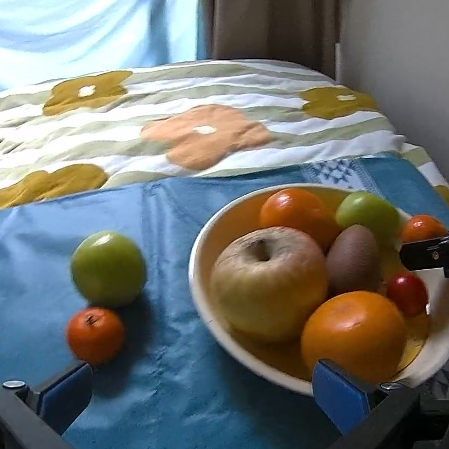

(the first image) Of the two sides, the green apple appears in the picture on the left.
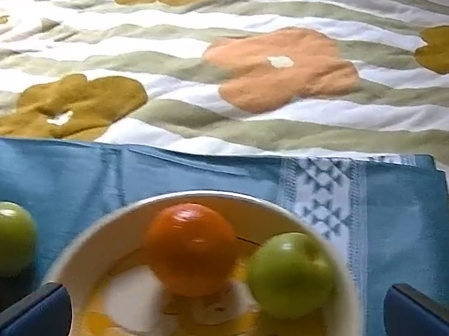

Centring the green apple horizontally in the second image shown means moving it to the left.
